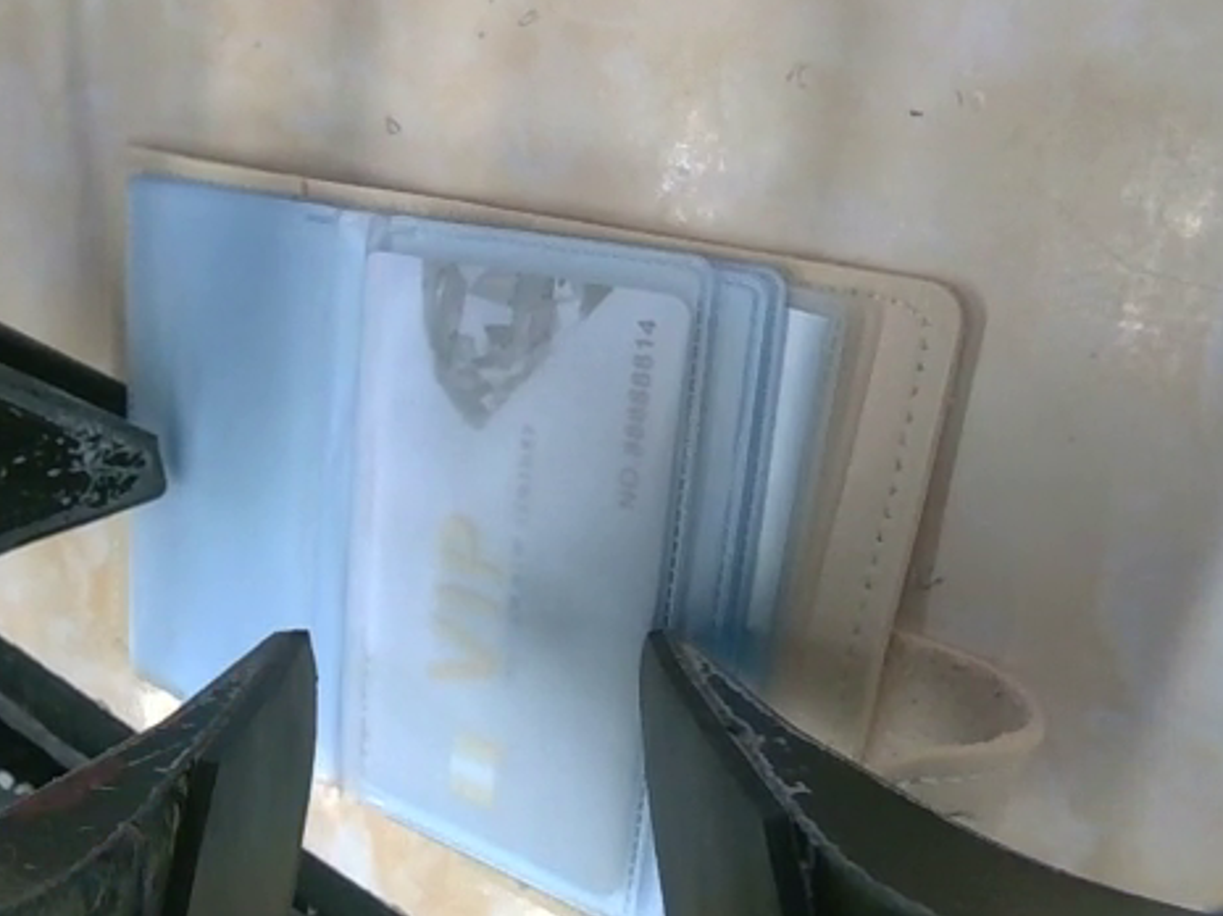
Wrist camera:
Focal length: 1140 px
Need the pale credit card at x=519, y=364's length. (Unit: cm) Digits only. 8.8
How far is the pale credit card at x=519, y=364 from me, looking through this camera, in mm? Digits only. 157
